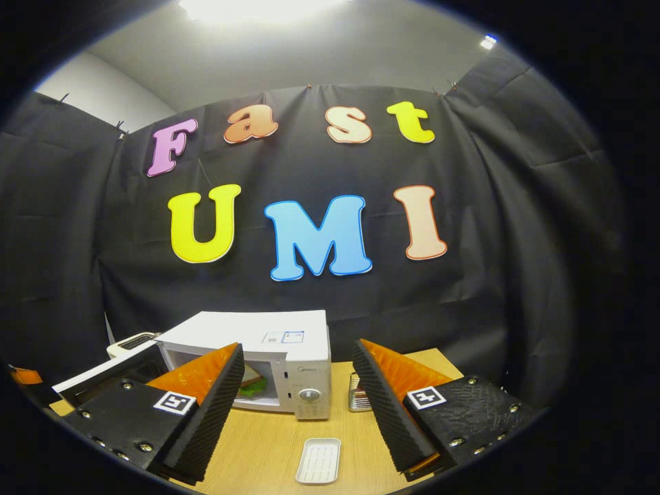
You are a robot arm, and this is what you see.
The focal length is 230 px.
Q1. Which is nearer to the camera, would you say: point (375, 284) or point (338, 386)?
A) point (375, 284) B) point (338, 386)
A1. B) point (338, 386)

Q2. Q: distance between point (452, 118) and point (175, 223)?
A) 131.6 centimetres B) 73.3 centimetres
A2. A) 131.6 centimetres

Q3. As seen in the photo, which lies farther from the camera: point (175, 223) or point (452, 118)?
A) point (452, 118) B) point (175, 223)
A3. A) point (452, 118)

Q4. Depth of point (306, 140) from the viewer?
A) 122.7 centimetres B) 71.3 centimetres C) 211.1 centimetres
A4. B) 71.3 centimetres

